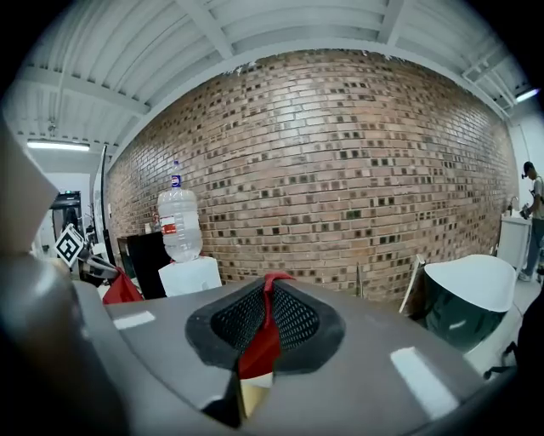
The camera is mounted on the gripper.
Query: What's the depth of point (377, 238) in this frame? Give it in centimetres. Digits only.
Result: 67.2
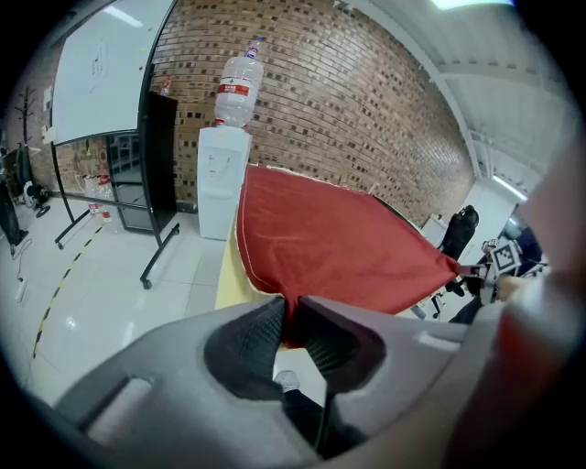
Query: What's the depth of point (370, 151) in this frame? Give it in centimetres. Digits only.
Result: 126.0
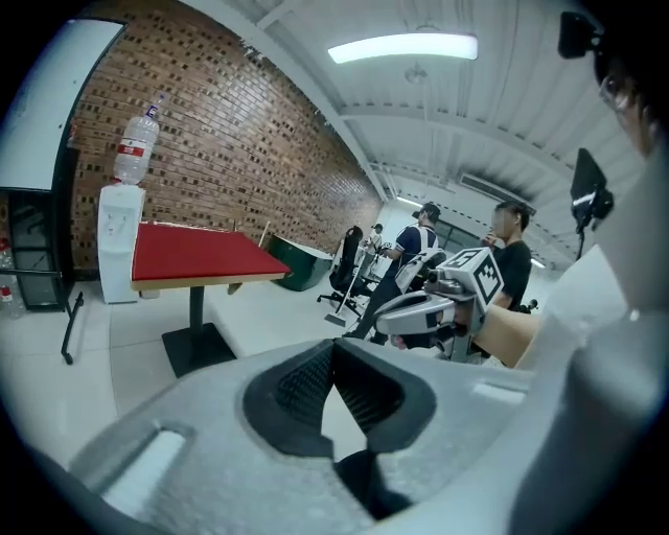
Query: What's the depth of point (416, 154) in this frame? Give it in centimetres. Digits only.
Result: 239.5
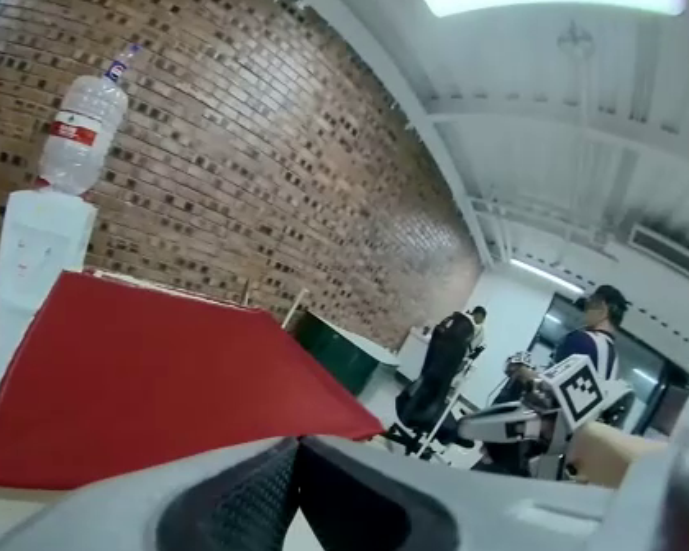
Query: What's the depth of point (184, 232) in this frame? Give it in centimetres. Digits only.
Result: 118.7
